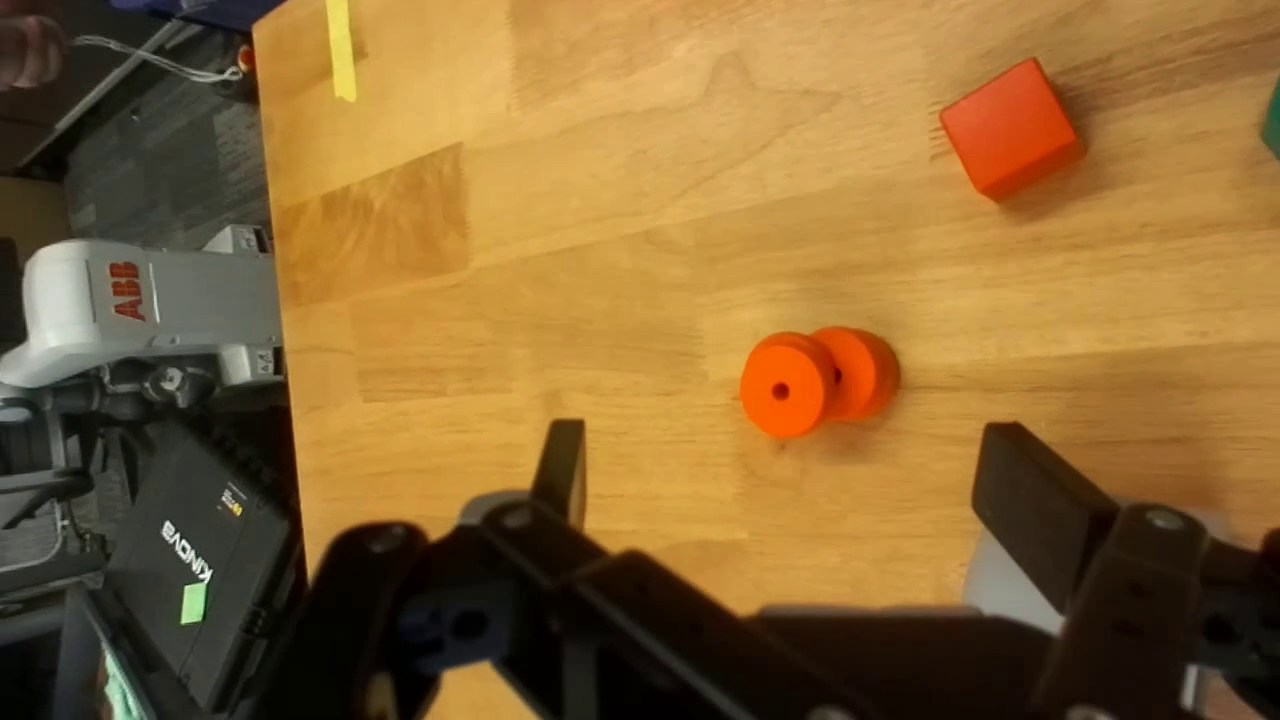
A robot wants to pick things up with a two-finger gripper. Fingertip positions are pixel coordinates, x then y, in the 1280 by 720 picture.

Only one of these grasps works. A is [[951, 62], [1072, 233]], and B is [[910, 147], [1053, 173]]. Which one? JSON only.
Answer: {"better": "A", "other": "finger_hits_object"}

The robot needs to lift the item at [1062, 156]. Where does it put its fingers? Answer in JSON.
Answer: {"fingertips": [[943, 182], [1102, 90]]}

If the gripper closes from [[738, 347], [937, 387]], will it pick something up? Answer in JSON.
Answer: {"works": true}

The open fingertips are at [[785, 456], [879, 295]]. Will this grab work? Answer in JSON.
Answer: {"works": true}

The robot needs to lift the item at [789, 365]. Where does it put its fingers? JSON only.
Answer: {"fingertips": [[819, 303], [840, 450]]}

